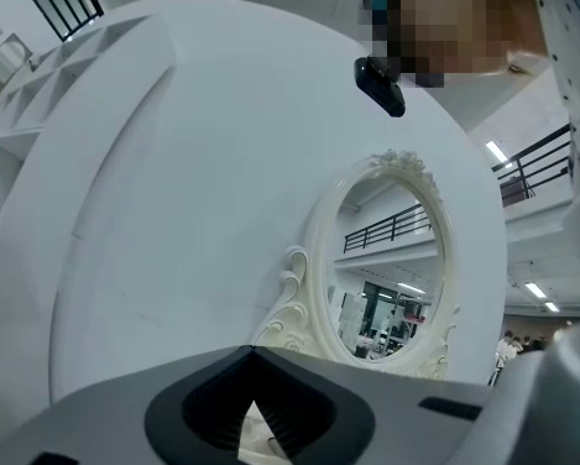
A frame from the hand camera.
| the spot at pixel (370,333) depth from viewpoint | 0.490 m |
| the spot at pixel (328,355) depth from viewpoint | 0.396 m |
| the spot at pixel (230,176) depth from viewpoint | 0.512 m |
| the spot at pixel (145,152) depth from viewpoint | 0.482 m |
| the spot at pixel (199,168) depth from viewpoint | 0.501 m |
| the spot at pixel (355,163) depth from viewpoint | 0.543 m |
